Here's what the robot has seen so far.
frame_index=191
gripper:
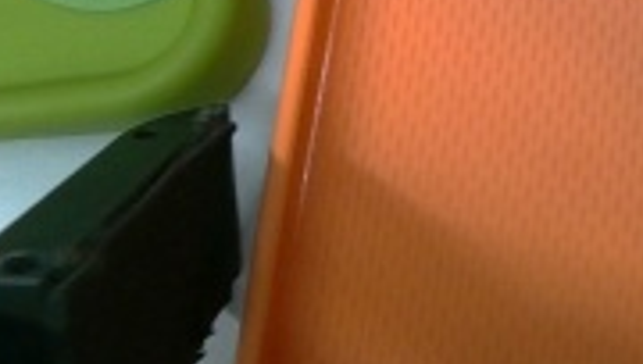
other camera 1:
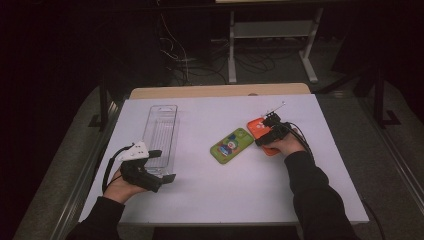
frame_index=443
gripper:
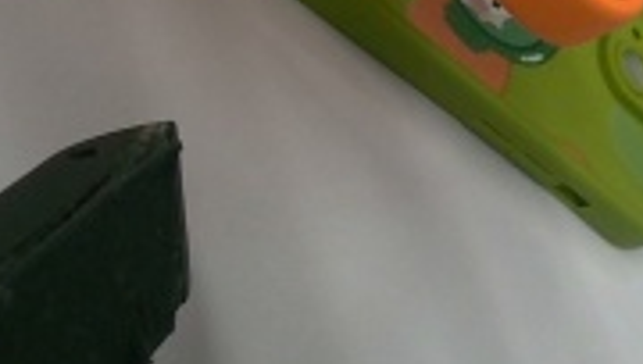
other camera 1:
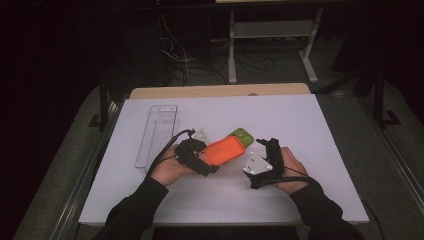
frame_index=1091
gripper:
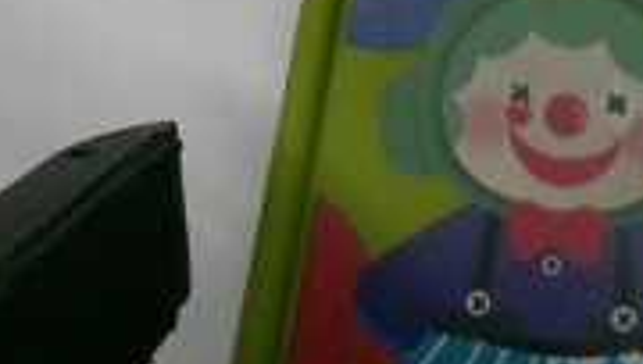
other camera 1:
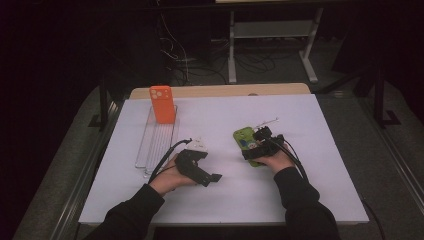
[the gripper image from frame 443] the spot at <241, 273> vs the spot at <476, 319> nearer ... The spot at <241, 273>
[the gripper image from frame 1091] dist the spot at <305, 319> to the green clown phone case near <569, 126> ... 42 mm
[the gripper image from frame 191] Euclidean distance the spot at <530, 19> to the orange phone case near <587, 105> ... 12 mm
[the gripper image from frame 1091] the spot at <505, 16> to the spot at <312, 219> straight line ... 38 mm
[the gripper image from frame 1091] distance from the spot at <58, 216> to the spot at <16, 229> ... 4 mm
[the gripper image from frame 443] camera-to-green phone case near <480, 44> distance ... 179 mm
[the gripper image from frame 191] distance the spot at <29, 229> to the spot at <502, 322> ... 47 mm
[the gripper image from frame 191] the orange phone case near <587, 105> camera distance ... 84 mm
